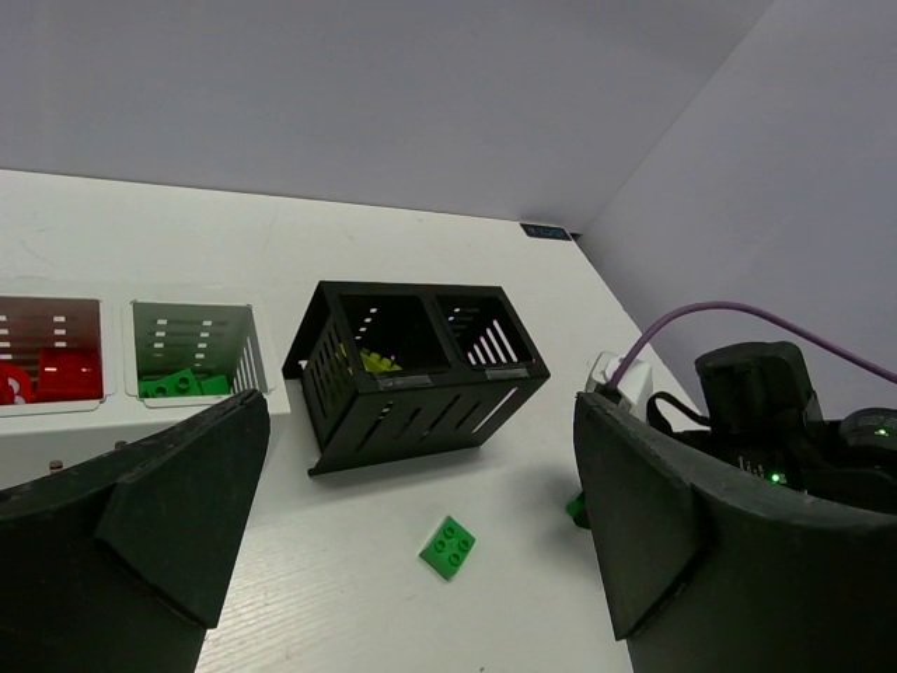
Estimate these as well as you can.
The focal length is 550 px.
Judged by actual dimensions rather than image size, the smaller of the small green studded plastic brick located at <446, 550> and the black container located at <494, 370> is the small green studded plastic brick.
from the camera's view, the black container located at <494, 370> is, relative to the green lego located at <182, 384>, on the right.
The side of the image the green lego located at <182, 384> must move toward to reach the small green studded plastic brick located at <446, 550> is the right.
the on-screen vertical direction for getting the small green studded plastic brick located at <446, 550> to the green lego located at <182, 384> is up
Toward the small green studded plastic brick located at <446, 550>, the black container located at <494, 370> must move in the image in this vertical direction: down.
